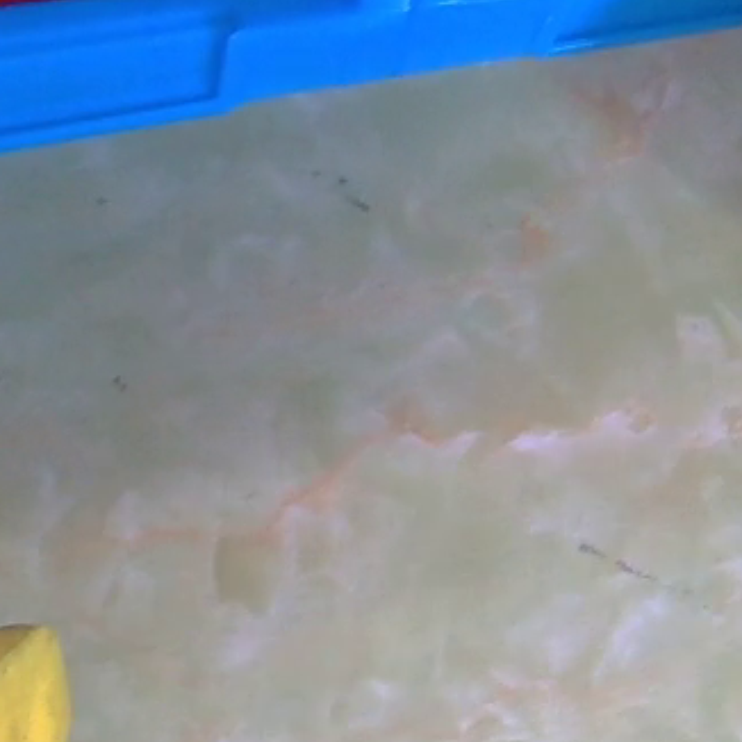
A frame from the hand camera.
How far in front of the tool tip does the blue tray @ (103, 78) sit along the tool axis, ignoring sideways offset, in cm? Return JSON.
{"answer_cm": 12.8}
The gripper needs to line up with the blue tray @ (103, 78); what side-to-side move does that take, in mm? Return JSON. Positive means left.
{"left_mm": 73}
